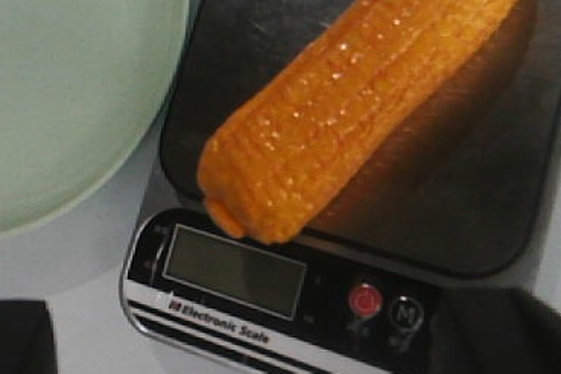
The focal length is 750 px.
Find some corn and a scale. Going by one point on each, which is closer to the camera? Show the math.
Corn: pixel (283, 155), depth ≈ 23.5 cm
Scale: pixel (324, 313), depth ≈ 27.3 cm
Depths: 23.5 < 27.3
Answer: corn
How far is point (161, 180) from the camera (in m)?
0.301
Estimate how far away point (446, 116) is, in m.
0.259
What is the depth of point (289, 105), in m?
0.237
